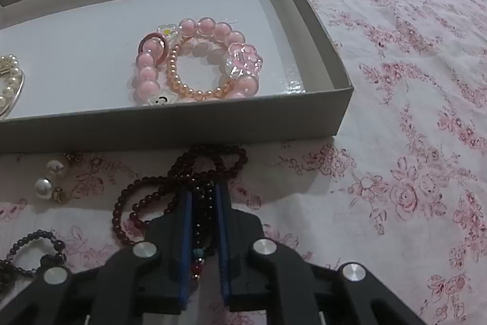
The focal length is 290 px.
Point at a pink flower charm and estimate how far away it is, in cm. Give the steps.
Position in the image: (242, 60)
Endpoints: (226, 60), (262, 60)
Size in the image = 262 - 226 = 36 px
True size ≈ 2.2 cm
Depth = focal length · true size / size in the image = 290 · 2.2 / 36 = 17.7 cm
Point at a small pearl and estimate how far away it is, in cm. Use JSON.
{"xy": [43, 188], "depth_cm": 12.9}
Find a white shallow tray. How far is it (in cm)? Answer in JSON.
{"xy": [75, 30], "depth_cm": 23.8}
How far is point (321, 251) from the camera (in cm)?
10.7
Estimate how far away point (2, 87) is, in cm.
20.0
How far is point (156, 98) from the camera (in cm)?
15.6
